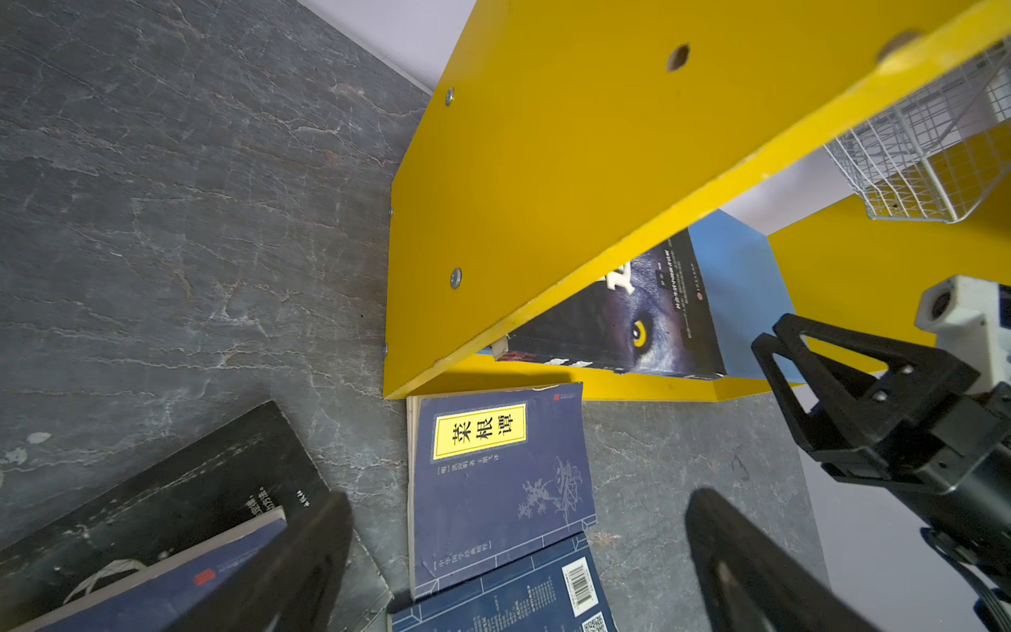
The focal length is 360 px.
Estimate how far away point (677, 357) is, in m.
0.258
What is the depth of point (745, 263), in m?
0.433
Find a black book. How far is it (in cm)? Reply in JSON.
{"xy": [637, 323], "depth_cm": 24.3}
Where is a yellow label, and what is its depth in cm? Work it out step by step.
Location: (475, 431)
Opposite edges: (476, 411), (482, 449)
Size in pixels = sqrt((482 - 476)**2 + (449 - 411)**2) = 38 px
Physical size ~ 3.1 cm
Depth = focal length * physical size / size in pixels = 360 * 3.1 / 38 = 29.4 cm
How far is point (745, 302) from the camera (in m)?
0.393
